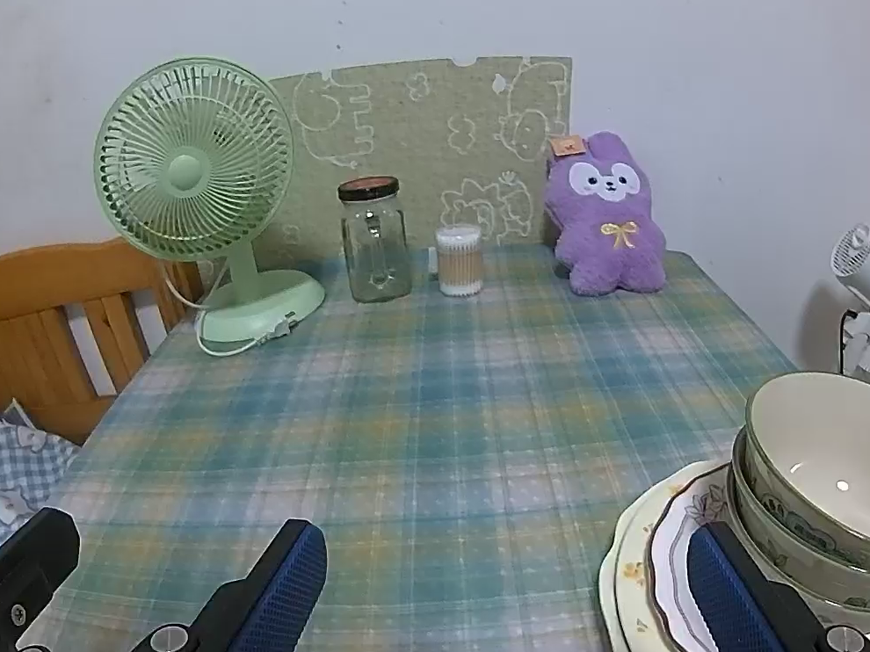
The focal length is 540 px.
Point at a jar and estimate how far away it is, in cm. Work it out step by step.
Position in the image: (375, 243)
Opposite edges: (342, 244), (406, 234)
Span in the image = sqrt((406 - 342)**2 + (244 - 234)**2) = 65 px
True span ~ 7.4 cm
Depth = focal length * true span / span in the image = 540 * 7.4 / 65 = 61.5 cm
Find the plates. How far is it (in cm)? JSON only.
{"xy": [650, 626], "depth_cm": 22.7}
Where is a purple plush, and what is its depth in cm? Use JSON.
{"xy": [608, 221], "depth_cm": 60.8}
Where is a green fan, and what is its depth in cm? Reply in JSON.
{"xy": [198, 177], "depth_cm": 42.7}
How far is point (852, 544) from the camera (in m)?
0.153
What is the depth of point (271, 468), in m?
0.390
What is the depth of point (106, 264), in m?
0.656
